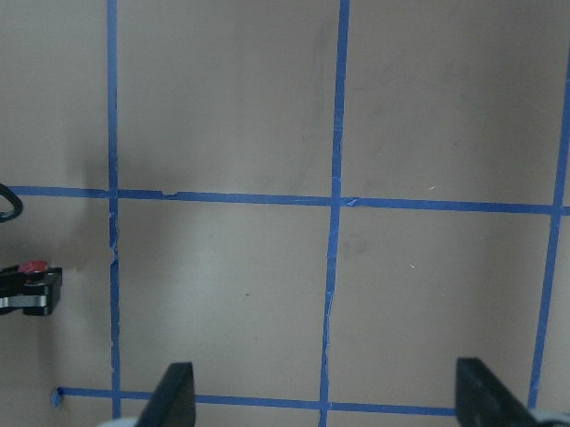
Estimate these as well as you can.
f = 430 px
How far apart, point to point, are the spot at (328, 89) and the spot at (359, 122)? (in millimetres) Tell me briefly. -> Approximately 47 millimetres.
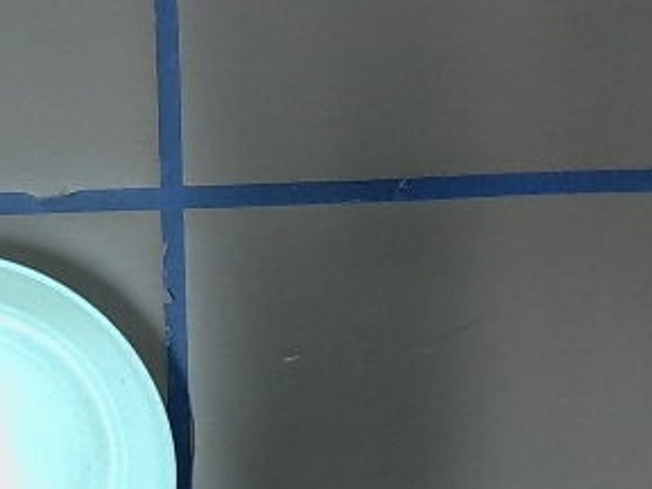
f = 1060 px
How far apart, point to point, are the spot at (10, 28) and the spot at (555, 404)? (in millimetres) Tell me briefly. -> Approximately 287 millimetres.
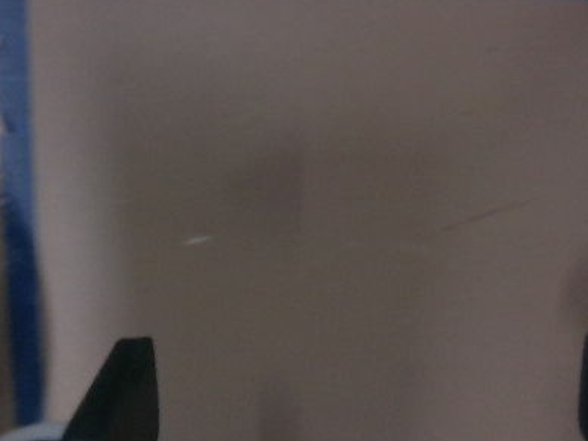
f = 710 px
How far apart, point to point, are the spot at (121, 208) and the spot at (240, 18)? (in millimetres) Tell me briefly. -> Approximately 59 millimetres.
